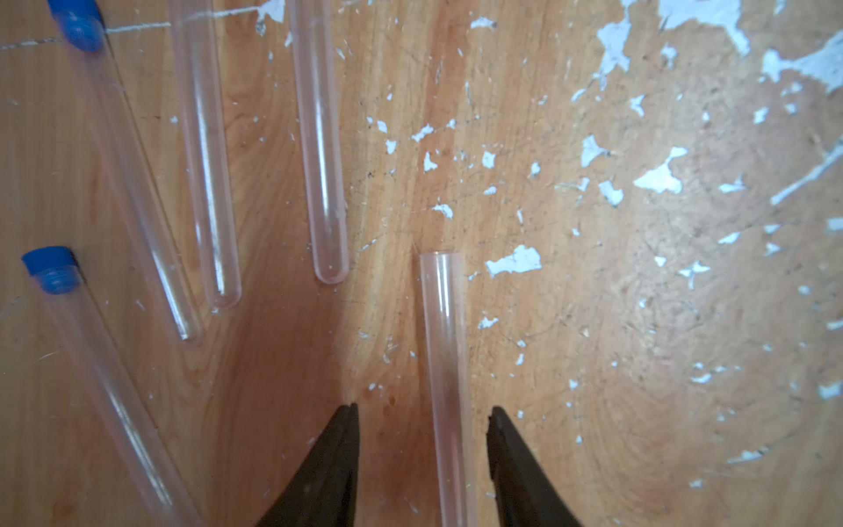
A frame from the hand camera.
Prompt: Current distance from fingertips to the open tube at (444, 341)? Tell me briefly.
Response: Approximately 3.1 cm.

